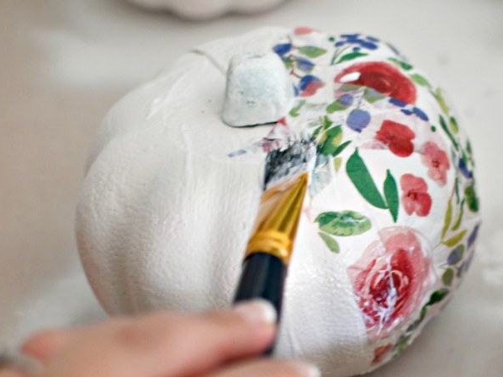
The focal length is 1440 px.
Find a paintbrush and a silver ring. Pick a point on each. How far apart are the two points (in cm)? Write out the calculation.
Paintbrush: pixel (277, 224), depth ≈ 48.3 cm
Silver ring: pixel (13, 362), depth ≈ 42.3 cm
Gap across the image ≈ 8.5 cm
Depth gap = 48.3 − 42.3 = 6.0 cm
Distance = √(gap across the image² + depth gap²) = √(8.5² + 6.0²) = 10.4 cm
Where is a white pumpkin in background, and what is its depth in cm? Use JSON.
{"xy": [346, 217], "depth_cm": 58.4}
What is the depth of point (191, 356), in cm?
41.1
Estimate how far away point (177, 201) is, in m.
0.587
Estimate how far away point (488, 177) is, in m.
0.744
